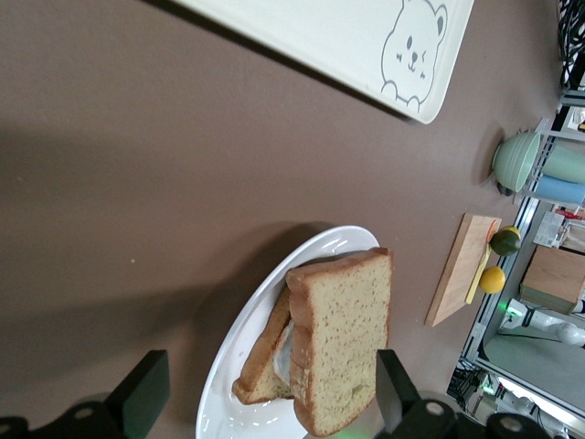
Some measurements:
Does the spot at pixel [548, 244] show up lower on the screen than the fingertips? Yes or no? no
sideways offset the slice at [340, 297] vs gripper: right 4.3 cm
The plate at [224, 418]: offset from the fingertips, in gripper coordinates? left 4.2 cm, then down 9.0 cm, then forward 8.8 cm
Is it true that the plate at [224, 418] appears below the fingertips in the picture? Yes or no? yes
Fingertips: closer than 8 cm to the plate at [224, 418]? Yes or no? no
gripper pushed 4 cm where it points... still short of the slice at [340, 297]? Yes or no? yes
